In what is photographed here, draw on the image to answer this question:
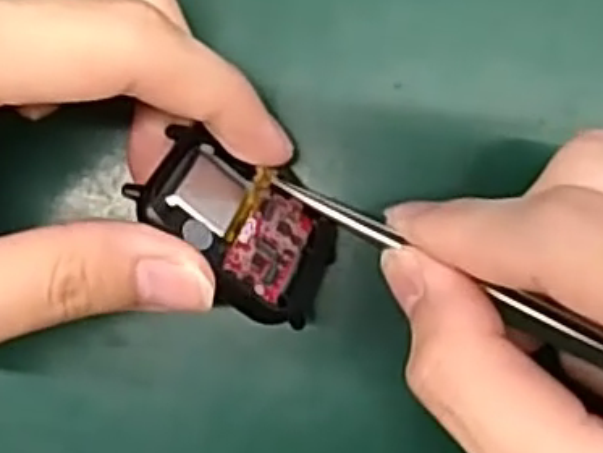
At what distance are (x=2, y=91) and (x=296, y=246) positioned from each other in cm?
7.7

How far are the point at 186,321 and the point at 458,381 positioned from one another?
0.077 metres

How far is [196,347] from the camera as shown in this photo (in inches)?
9.38

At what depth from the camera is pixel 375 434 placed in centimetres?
23.7

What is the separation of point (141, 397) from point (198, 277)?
2.13 inches

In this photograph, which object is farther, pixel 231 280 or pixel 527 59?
pixel 527 59

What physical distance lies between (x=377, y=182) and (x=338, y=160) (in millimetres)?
11

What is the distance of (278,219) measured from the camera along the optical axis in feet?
0.744

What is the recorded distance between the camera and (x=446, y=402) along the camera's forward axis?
19.0 cm

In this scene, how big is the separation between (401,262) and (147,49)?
70mm

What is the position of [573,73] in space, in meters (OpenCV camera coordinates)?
(0.064, -0.036, 0.233)

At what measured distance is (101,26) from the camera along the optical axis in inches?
7.26

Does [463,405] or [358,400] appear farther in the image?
[358,400]

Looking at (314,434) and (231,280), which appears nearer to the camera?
(231,280)

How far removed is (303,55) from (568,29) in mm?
63

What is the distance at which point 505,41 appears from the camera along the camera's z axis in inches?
9.23

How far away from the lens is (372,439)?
237 mm

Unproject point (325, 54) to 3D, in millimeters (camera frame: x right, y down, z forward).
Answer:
(6, -42, 237)

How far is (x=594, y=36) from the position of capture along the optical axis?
23.2cm

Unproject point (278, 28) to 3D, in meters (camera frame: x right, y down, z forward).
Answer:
(-0.006, -0.048, 0.237)

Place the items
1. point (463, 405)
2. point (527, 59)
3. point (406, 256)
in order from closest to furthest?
1. point (463, 405)
2. point (406, 256)
3. point (527, 59)

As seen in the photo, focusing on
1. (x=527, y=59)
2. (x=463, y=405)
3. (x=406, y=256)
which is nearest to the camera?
(x=463, y=405)

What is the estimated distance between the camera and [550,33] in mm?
233
